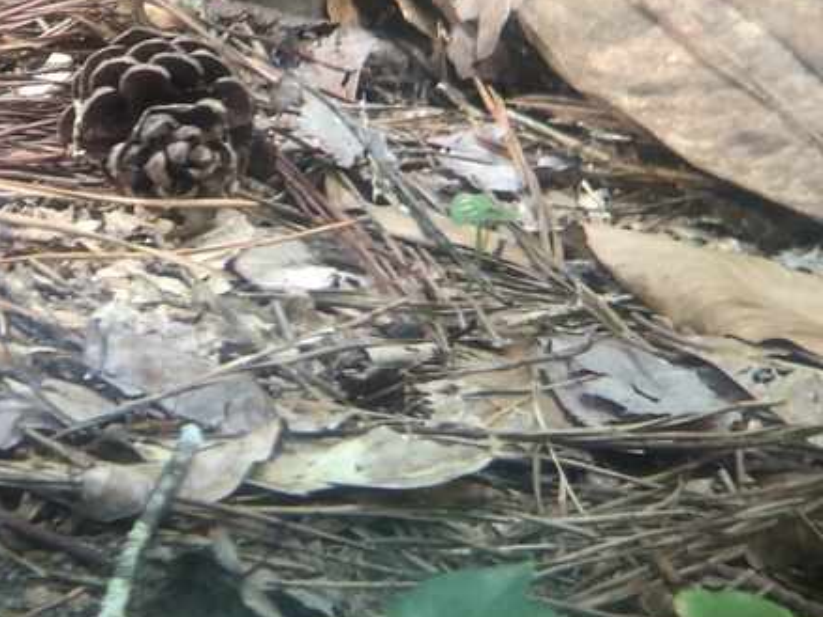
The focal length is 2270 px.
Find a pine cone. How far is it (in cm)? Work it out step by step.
Pixel: (162, 115)
Edge pixels: (77, 83), (250, 153)
Span in the image = √((250 − 77)² + (153 − 83)²) = 187 px
True span ≈ 3.0 cm
Distance = focal length × true span / span in the image = 2270 × 3.0 / 187 = 36.4 cm
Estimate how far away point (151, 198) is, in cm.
36.1
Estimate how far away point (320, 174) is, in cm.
36.7
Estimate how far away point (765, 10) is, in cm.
39.0
